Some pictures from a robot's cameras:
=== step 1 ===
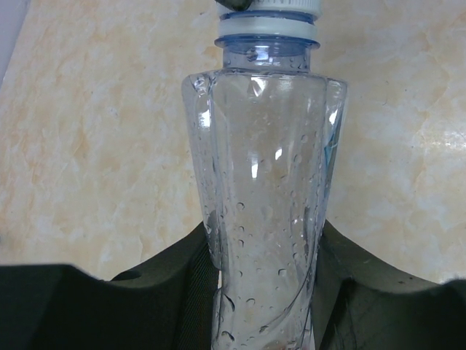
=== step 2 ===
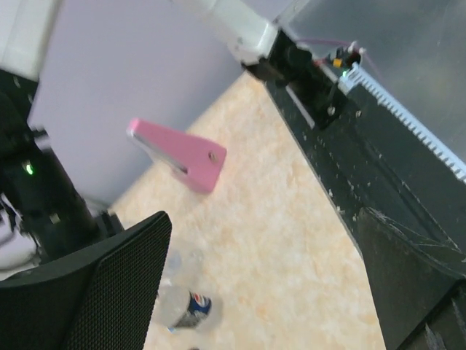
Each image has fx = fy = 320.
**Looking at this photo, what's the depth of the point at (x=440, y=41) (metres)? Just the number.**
0.439

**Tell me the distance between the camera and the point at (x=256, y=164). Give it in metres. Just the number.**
0.628

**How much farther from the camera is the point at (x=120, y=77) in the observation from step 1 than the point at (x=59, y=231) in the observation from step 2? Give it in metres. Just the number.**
0.076

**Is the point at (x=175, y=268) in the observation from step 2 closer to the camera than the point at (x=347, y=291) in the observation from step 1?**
Nope

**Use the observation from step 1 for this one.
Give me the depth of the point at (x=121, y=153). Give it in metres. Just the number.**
0.376

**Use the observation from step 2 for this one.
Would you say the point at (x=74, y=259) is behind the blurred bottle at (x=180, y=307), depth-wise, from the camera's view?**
Nope

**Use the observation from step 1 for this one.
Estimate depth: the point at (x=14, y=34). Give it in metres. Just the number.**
0.580

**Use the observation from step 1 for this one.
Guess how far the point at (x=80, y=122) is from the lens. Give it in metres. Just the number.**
0.430

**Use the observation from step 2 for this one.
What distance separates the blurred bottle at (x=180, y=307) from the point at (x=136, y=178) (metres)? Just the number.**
0.656

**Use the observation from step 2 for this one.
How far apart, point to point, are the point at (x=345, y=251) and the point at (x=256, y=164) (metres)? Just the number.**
0.266

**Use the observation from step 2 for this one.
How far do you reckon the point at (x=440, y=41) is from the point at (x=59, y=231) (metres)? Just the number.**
0.558

